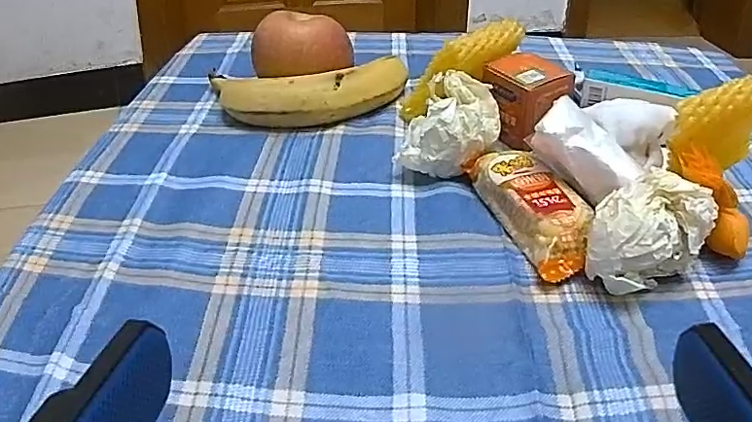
Imagine someone sliding the small orange box at [525, 86] over to the apple. Right or left, in the image? left
Would you say the orange snack wrapper is narrower than 2.6 inches? (Y/N) Y
On the screen, to get to the orange snack wrapper, which vertical direction does the small orange box at [525, 86] need to take? down
Someone wants to drag the white packet to the banana. Do they drag it right or left in the picture? left
